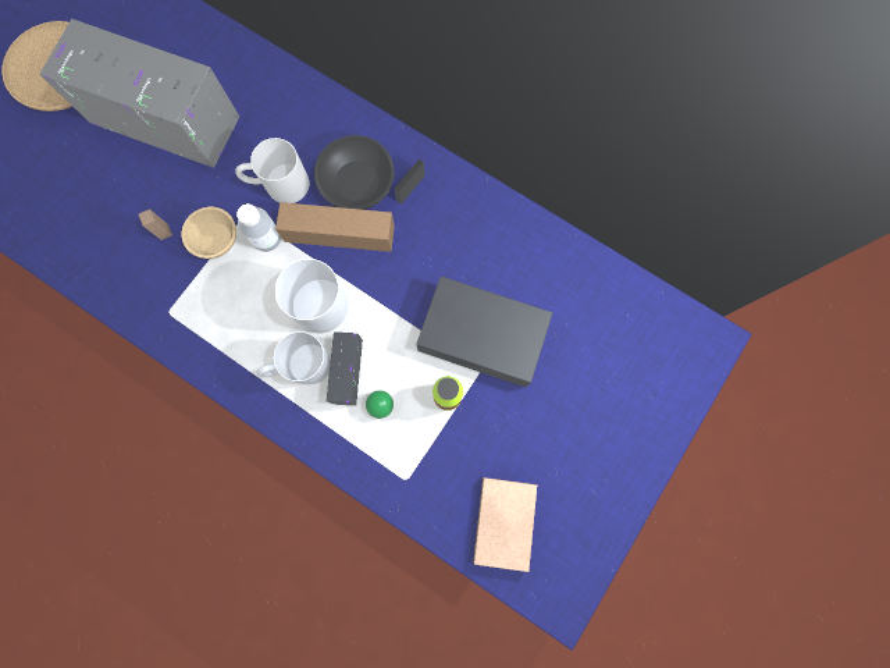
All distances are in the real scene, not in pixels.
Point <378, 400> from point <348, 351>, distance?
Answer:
3.4 inches.
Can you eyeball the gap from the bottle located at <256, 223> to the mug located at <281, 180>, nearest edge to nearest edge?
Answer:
1.6 inches.
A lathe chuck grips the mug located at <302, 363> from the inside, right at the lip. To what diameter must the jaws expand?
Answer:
2.8 inches.
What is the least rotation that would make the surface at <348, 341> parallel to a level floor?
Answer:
1°.
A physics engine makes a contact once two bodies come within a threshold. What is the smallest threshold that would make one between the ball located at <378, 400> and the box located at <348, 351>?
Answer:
0.7 inches.
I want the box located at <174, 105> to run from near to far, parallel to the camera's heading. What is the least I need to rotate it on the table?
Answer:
70°.
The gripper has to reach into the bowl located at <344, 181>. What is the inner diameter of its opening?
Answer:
4.9 inches.
